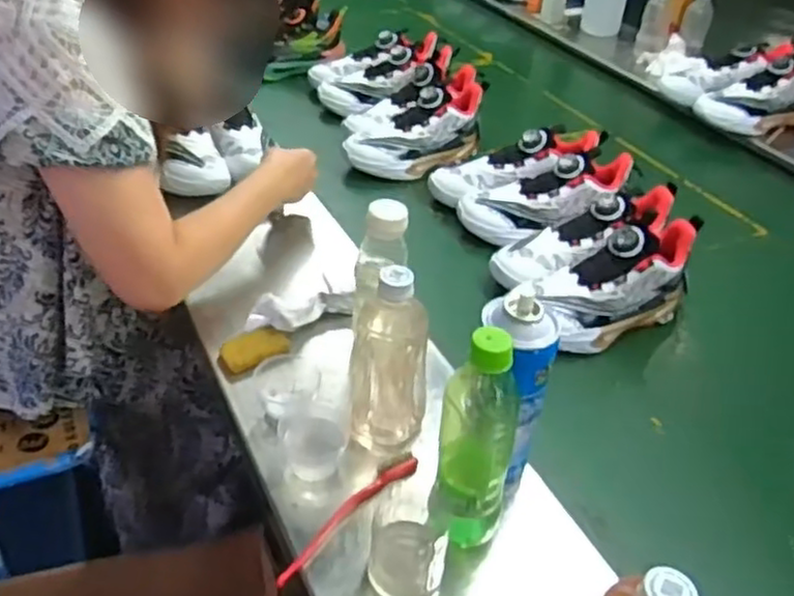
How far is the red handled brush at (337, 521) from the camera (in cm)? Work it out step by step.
Edges: (276, 579), (415, 456)
Real size across the line of sight ≈ 15.9 cm
Size in the image = √((415 - 276)² + (579 - 456)²) = 186 px
Focal length ≈ 740 px
Depth = focal length × real size / size in the image = 740 × 15.9 / 186 = 63.3 cm
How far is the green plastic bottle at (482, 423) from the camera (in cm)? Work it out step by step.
Edges: (490, 325), (464, 548)
Real size across the line of sight ≈ 17.4 cm
Size in the image = √((490 - 464)² + (548 - 325)²) = 225 px
Depth = focal length × real size / size in the image = 740 × 17.4 / 225 = 57.2 cm
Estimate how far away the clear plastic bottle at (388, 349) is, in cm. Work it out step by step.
Edges: (392, 264), (385, 457)
Real size across the line of sight ≈ 17.5 cm
Size in the image = √((392 - 385)² + (457 - 264)²) = 193 px
Depth = focal length × real size / size in the image = 740 × 17.5 / 193 = 67.1 cm
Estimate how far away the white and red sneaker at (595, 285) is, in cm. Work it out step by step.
Edges: (548, 311), (702, 221)
Real size across the line of sight ≈ 21.3 cm
Size in the image = √((702 - 548)² + (311 - 221)²) = 178 px
Depth = focal length × real size / size in the image = 740 × 21.3 / 178 = 88.6 cm
